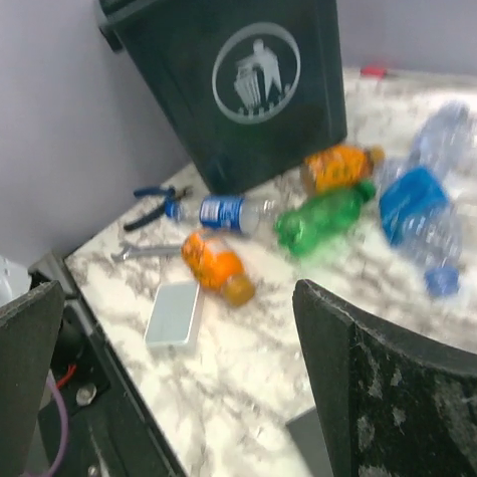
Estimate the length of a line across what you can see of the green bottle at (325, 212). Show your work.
Actual size ≈ 5.6 cm
Edges: (317, 196), (336, 233)
Apparent size = √((336 − 317)² + (233 − 196)²) = 42 px
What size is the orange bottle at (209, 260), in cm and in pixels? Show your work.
Actual size ≈ 12.3 cm
Edges: (187, 238), (249, 300)
Apparent size = √((249 − 187)² + (300 − 238)²) = 88 px
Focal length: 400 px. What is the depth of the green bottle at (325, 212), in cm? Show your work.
Distance from the camera = focal length × actual size ÷ apparent size = 400 × 5.6 ÷ 42 = 53.3 cm
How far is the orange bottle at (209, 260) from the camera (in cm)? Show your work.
Distance from the camera = focal length × actual size ÷ apparent size = 400 × 12.3 ÷ 88 = 55.9 cm
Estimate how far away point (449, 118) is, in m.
0.56
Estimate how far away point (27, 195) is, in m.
0.74
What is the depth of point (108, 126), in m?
0.76
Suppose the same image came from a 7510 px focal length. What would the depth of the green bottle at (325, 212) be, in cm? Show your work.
Distance from the camera = focal length × actual size ÷ apparent size = 7510 × 5.6 ÷ 42 = 1001.3 cm
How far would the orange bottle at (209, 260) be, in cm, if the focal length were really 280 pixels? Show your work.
Distance from the camera = focal length × actual size ÷ apparent size = 280 × 12.3 ÷ 88 = 39.1 cm
